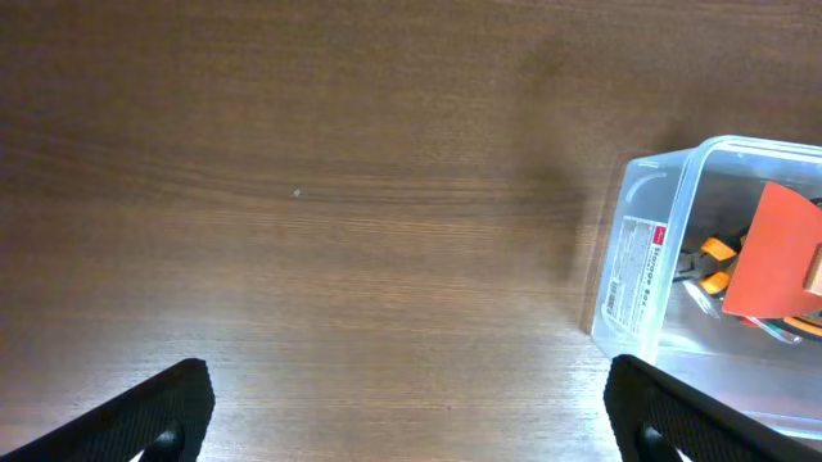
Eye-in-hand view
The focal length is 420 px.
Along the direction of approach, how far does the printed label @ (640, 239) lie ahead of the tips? 192 millimeters
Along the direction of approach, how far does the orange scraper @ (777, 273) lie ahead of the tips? 185 millimeters
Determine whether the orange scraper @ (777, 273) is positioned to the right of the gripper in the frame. Yes
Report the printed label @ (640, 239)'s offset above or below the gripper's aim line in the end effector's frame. Down by 62 millimeters
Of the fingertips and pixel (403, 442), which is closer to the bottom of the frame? Pixel (403, 442)
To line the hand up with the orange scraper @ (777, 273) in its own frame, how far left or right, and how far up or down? Right by 264 millimeters and down by 86 millimeters
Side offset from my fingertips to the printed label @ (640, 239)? Right by 162 millimeters
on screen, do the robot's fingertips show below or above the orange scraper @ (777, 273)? Below
